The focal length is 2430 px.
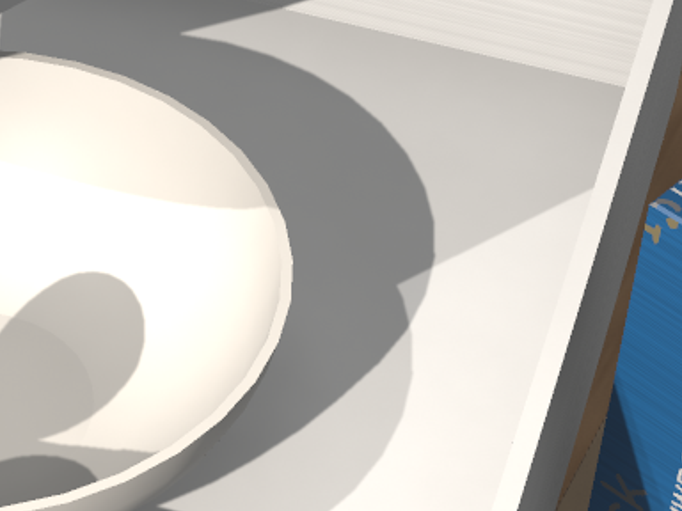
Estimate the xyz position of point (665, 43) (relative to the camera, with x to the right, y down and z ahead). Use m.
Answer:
(0.088, -0.058, 0.662)

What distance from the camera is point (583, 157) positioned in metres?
0.780

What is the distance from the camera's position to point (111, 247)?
0.711 m

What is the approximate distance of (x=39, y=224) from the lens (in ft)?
2.354

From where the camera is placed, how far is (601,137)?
2.585 feet

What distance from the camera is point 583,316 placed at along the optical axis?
0.588 metres

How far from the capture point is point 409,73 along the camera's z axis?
805 mm

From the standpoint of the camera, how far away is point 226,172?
2.251 feet

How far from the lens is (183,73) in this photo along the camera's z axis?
0.798 metres

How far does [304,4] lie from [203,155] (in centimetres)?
14.4

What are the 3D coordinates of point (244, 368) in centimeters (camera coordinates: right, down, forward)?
(-2.6, 3.0, 65.4)

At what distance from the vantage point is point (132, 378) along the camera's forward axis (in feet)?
2.262

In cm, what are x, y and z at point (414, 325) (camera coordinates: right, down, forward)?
(2.2, 2.1, 72.0)
